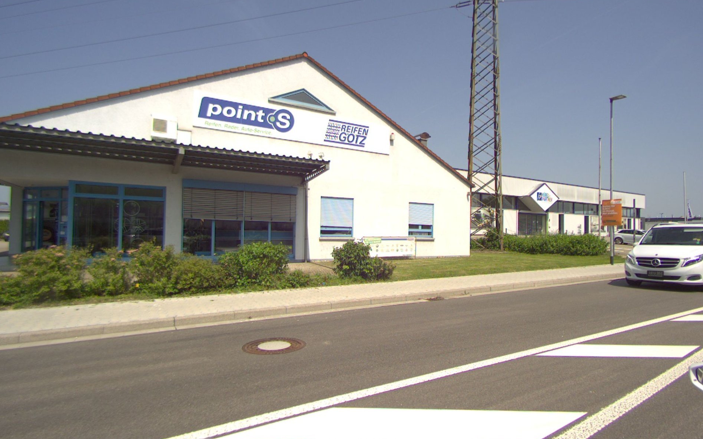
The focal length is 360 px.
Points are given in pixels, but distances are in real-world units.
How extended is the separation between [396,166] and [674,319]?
1329 cm

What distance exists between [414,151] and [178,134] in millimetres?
11247

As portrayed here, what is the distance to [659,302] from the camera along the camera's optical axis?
7.79 meters

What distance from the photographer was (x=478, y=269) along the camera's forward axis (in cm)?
1309

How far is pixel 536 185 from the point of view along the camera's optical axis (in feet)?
140

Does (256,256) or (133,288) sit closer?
(133,288)

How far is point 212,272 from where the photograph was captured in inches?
334

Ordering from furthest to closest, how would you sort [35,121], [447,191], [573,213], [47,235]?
1. [573,213]
2. [447,191]
3. [47,235]
4. [35,121]

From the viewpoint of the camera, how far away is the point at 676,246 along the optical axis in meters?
10.8

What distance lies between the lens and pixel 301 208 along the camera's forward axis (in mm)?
15846

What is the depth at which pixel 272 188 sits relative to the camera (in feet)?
49.4

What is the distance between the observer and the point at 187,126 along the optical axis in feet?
44.5

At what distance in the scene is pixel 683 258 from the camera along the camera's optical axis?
1032 cm

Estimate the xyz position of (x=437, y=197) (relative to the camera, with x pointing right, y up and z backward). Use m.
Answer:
(4.67, 1.15, -19.85)

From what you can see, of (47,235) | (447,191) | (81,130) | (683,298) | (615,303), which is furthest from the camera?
(447,191)

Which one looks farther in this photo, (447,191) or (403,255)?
(447,191)

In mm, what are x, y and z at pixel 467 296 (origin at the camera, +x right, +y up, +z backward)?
(2786, -1789, -8782)

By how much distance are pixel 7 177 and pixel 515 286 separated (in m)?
16.5

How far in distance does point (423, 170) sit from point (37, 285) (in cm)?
1624

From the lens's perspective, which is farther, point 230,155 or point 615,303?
point 230,155

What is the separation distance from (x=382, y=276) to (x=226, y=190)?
7.18m

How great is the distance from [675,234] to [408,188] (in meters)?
10.6

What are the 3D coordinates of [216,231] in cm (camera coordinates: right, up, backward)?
(-589, -52, -1593)
